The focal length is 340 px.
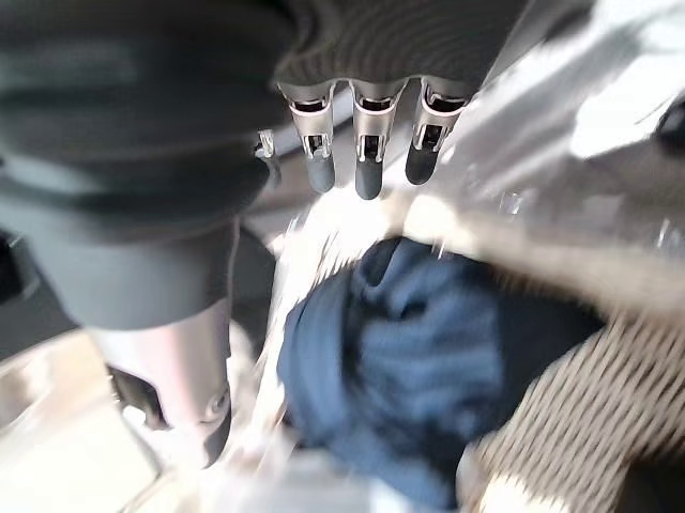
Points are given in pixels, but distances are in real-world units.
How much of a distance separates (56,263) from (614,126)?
0.515 meters

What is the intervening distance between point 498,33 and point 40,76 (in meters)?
0.077

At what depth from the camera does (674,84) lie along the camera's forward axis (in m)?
0.342

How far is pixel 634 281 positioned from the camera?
18.8cm

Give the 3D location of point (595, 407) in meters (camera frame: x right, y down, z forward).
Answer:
(0.165, 0.083, 0.208)

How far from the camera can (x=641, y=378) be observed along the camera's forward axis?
0.195 metres

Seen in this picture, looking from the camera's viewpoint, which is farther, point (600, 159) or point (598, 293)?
point (600, 159)

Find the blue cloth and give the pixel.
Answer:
(417, 363)

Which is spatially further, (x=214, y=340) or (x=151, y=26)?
(x=214, y=340)

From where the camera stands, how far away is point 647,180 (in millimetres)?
363

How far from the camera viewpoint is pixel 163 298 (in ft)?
0.232

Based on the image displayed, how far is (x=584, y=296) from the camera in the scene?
199 mm

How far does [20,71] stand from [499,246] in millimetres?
225

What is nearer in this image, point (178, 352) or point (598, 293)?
point (178, 352)

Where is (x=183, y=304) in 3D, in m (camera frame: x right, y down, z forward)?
(-0.031, 0.007, 0.074)

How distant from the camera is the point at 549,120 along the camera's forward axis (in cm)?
40.5

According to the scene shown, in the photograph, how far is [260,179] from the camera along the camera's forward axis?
0.219 feet

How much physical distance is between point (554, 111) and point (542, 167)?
0.064 metres
